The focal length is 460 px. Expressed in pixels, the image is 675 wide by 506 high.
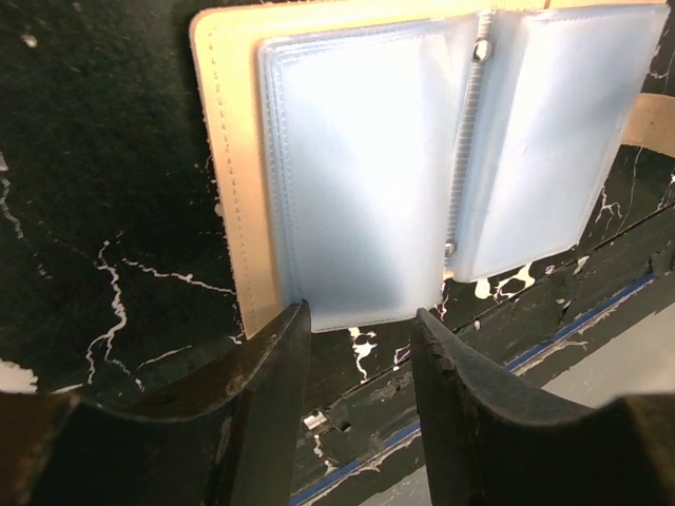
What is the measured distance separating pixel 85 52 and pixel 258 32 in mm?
34

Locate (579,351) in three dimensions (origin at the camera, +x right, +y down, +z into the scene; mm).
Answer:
(173, 71, 314)

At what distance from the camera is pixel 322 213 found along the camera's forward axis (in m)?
0.128

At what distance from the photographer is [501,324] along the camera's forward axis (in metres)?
0.241

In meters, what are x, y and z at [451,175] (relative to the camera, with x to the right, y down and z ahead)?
(0.038, -0.025, 0.148)

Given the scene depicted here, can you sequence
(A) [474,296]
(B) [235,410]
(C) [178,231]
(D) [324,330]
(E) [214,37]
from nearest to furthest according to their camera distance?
1. (B) [235,410]
2. (E) [214,37]
3. (C) [178,231]
4. (D) [324,330]
5. (A) [474,296]

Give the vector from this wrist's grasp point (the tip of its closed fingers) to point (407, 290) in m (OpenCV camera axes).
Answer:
(0.018, -0.006, 0.007)

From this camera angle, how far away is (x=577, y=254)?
0.771 ft

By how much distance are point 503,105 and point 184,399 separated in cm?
11.8

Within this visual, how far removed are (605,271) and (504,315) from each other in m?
0.079

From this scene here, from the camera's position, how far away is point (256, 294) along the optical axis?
0.463 feet

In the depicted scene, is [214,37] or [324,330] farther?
[324,330]

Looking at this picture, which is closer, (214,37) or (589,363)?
(214,37)

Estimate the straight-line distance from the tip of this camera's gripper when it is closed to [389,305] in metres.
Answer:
0.014

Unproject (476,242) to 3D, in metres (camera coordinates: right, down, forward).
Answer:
(0.051, -0.004, 0.165)

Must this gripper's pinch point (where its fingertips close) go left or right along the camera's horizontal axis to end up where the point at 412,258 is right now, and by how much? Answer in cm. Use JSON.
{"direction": "right", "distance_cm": 1.8}

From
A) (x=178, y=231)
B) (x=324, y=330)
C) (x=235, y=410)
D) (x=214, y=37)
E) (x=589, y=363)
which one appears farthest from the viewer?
(x=589, y=363)

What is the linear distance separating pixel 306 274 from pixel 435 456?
0.067 meters

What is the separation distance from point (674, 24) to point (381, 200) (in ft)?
0.466

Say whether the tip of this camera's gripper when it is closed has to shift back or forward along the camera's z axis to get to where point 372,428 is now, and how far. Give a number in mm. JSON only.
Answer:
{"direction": "forward", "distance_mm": 89}

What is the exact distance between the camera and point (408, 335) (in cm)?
20.2

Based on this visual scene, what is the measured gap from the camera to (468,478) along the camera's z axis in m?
0.061

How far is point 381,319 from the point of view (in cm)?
16.3

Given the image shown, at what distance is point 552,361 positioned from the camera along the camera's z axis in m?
0.297

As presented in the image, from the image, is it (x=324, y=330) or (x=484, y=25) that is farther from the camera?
(x=324, y=330)

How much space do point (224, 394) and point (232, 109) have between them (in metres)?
0.064

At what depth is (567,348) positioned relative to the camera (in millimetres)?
299
